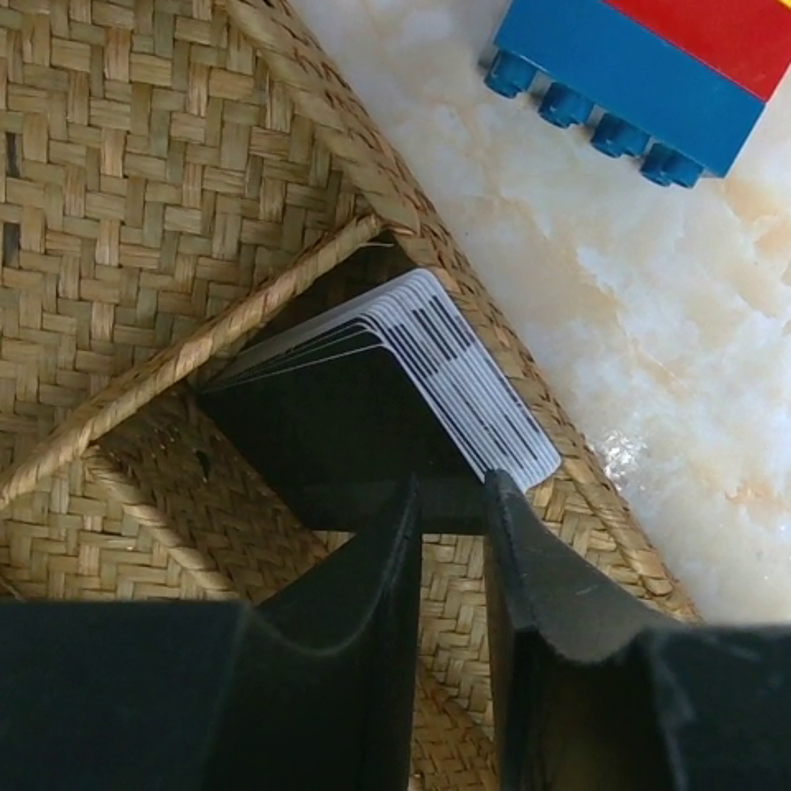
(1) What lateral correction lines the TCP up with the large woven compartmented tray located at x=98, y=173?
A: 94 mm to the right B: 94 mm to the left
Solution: B: 94 mm to the left
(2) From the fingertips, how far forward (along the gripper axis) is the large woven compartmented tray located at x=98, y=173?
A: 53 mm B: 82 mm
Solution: B: 82 mm
